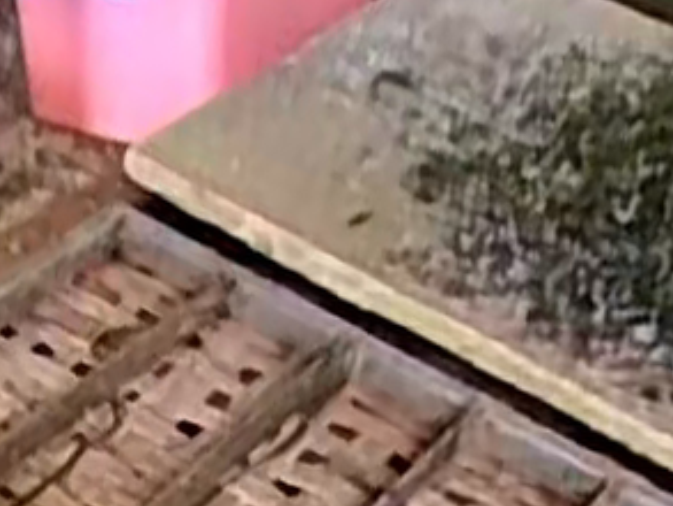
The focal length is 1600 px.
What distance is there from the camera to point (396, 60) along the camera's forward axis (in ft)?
3.023

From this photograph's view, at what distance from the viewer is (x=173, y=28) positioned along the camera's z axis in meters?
1.024

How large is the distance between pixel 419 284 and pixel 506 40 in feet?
0.869

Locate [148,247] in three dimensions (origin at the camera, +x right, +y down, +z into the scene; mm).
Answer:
(-89, -3, 751)

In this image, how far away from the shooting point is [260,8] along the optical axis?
3.357 feet

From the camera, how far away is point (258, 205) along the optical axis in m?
0.769

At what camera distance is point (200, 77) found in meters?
1.065

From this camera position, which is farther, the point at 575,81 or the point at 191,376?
the point at 575,81

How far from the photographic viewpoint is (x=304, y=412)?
697mm

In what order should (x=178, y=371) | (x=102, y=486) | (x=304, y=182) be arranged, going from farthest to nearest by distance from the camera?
(x=304, y=182)
(x=178, y=371)
(x=102, y=486)

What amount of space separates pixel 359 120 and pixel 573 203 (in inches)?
4.91

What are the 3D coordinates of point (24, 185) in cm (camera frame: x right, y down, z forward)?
(-19.1, -4.1, 96.7)

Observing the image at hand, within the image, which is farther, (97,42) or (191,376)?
(97,42)

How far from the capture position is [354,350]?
719mm

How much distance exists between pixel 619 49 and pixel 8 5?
1.354 feet

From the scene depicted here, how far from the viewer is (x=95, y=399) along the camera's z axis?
2.176ft

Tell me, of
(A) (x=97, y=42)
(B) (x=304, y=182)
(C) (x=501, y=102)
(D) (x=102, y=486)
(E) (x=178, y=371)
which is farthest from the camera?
(A) (x=97, y=42)

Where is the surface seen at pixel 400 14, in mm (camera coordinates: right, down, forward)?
(38, -141, 950)

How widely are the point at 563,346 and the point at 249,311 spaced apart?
142mm

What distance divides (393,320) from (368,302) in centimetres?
1.5

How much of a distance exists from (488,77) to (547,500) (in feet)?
1.038

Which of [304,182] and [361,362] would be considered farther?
[304,182]

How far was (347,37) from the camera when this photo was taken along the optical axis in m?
0.927
